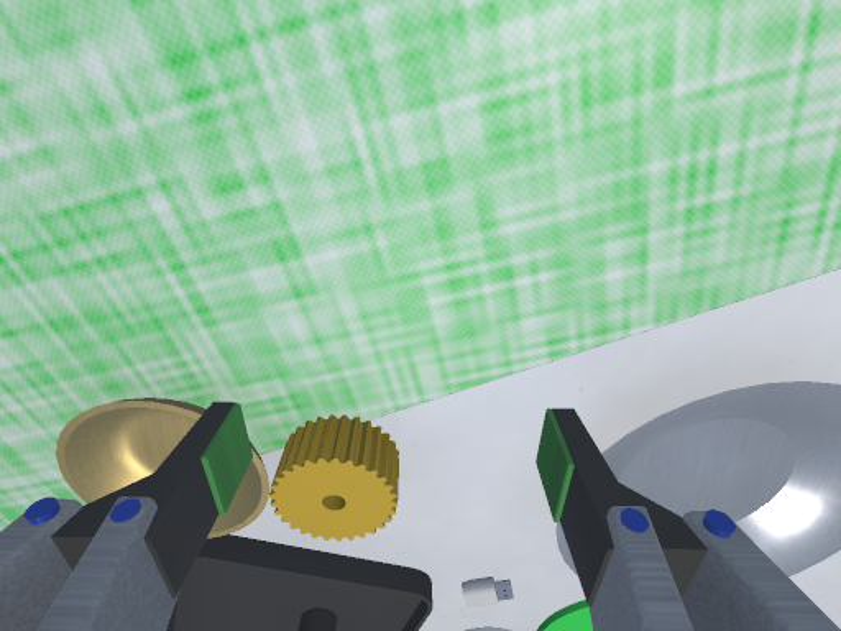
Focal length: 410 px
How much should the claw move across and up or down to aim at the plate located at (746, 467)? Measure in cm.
The move is 15.6 centimeters right and 7.2 centimeters down.
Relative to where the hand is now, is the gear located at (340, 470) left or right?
Left, I think.
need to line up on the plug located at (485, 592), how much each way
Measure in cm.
Just 4.3 centimeters right and 16.5 centimeters down.
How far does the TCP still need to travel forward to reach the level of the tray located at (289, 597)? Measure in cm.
Roughly 5.2 centimeters ahead of the tips.
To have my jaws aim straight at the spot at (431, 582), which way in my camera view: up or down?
Down, toward the spot at (431, 582).
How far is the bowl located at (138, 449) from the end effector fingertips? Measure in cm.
It's 13.6 centimeters.
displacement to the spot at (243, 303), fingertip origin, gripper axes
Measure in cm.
Estimate: 5.7 centimeters left, 1.3 centimeters up and 5.1 centimeters forward.
